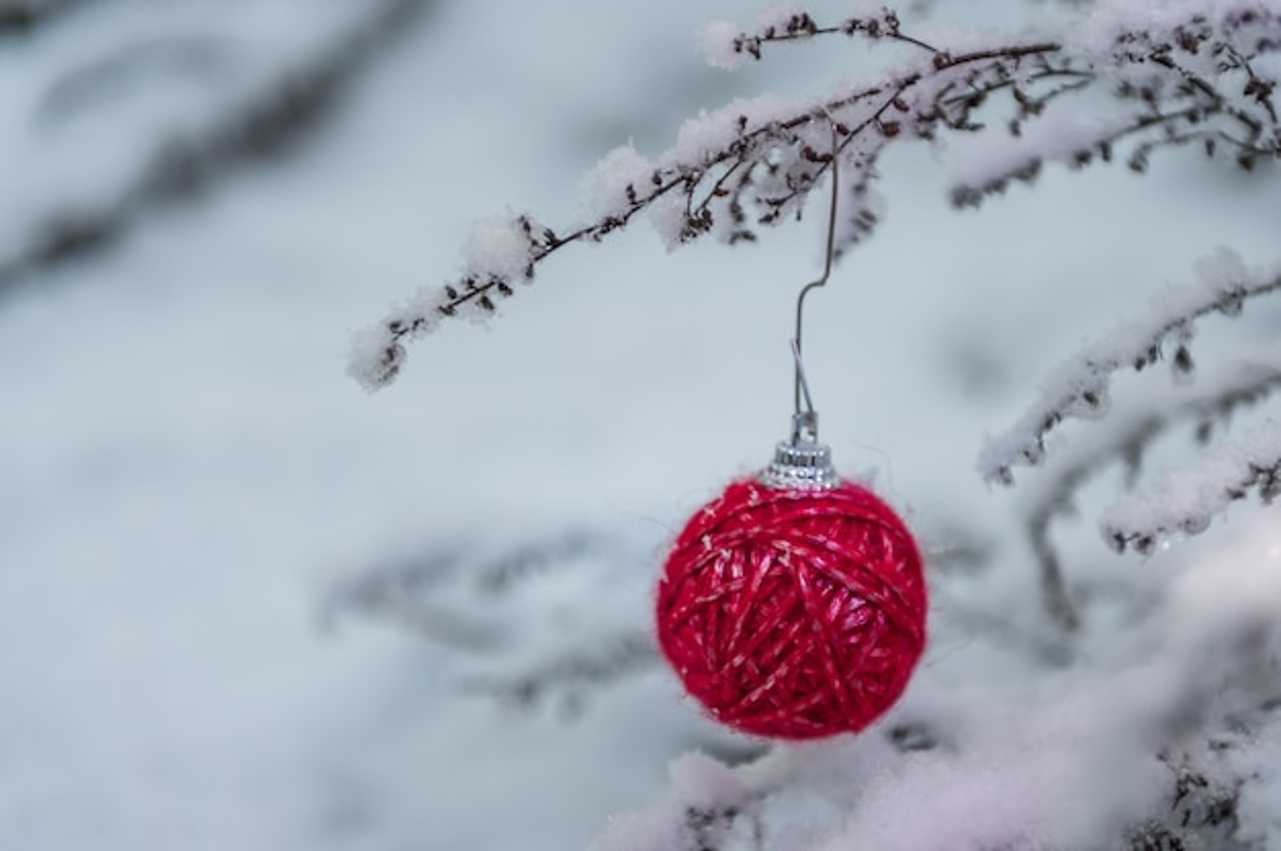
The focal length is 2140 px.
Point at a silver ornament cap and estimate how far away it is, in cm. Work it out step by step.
Pixel: (803, 459)
Opposite edges: (797, 487), (811, 412)
Apparent size = sqrt((811 - 797)^2 + (487 - 412)^2) = 76 px
Actual size: about 1.2 cm
Depth = focal length * actual size / apparent size = 2140 * 1.2 / 76 = 33.8 cm
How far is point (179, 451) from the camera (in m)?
0.47
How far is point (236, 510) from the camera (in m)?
0.47
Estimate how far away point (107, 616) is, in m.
0.45
